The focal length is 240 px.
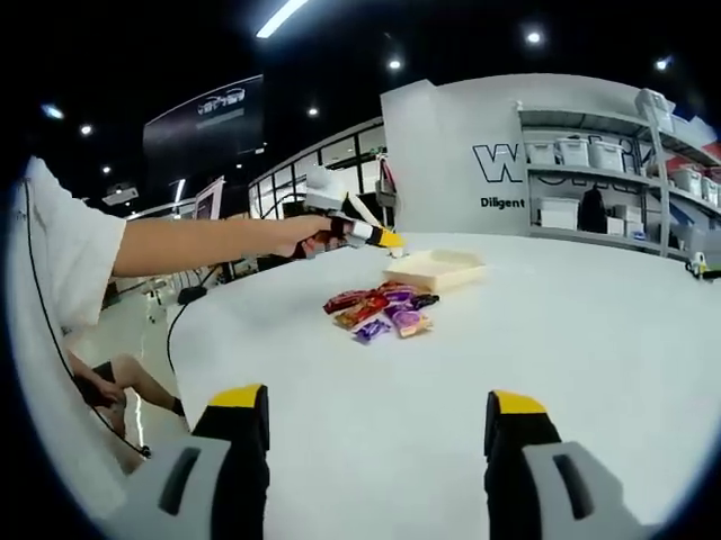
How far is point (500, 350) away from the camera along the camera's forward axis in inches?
8.33

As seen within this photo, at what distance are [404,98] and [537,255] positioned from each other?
283.6 centimetres

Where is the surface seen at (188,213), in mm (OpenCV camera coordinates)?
(-4156, -1609, 3968)

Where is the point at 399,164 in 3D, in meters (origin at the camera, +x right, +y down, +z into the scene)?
(0.323, -1.487, 2.667)

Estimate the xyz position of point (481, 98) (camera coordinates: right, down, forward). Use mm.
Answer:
(1211, -2086, 1833)

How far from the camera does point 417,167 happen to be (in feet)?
8.404

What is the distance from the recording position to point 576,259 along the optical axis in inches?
19.36

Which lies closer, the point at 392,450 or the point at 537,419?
the point at 537,419

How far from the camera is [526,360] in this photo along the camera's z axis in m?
0.187

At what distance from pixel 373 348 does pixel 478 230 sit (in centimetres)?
259.8

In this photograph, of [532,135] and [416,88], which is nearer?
[532,135]

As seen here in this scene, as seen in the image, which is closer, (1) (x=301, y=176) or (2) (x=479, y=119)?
(2) (x=479, y=119)

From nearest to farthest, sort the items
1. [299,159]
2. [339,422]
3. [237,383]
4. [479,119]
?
[339,422], [237,383], [479,119], [299,159]

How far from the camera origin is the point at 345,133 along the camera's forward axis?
3.456 metres

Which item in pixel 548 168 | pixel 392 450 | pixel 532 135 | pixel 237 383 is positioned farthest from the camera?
pixel 532 135

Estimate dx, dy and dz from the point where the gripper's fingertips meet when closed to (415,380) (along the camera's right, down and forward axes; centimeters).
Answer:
(2.5, 2.9, 6.6)

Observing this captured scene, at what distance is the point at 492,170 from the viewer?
6.959 ft

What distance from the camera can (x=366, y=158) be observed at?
3.430 m

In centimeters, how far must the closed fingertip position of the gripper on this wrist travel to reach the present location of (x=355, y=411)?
6.3

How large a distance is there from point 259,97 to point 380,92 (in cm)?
273.6

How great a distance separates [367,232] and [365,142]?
3728mm

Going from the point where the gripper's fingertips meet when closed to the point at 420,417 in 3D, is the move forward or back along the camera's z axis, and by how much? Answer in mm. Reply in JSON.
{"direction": "forward", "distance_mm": 24}

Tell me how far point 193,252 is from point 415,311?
0.317 m

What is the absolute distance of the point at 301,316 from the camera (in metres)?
0.352

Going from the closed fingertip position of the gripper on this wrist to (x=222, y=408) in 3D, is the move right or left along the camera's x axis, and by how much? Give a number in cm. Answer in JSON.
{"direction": "left", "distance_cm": 7.5}

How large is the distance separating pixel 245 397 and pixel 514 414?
0.382 ft

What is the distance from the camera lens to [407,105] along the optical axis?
2.305 meters
